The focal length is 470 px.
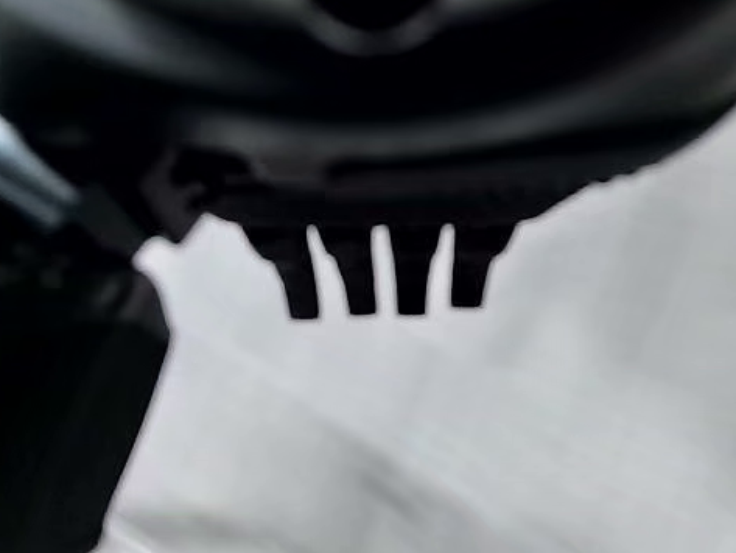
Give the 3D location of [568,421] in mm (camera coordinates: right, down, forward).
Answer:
(263, 190, 583)

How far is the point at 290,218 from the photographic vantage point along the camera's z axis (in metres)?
0.09

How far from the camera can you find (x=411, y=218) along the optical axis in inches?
3.32

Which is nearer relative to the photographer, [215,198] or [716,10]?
[716,10]

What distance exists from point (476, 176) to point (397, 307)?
7.6 cm

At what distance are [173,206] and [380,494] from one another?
2.248 feet

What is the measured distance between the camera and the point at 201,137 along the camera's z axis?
0.189 feet

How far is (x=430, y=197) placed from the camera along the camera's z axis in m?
0.07

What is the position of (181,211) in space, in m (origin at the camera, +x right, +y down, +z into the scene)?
(-0.029, -0.010, 0.077)

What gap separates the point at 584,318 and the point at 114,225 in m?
0.63

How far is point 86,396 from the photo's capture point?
66 millimetres

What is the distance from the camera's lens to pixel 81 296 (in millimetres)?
63

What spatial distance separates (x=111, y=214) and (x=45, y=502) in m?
0.04

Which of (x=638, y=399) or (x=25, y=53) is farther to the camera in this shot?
(x=638, y=399)

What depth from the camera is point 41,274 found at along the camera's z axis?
6.1cm

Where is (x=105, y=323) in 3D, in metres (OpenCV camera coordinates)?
(-0.035, 0.006, 0.065)

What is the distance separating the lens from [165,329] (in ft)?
0.25

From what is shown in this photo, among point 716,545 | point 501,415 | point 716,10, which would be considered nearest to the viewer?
point 716,10

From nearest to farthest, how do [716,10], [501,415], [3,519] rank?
[716,10] → [3,519] → [501,415]

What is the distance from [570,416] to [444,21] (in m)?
0.63

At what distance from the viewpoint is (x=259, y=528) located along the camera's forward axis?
0.75 metres
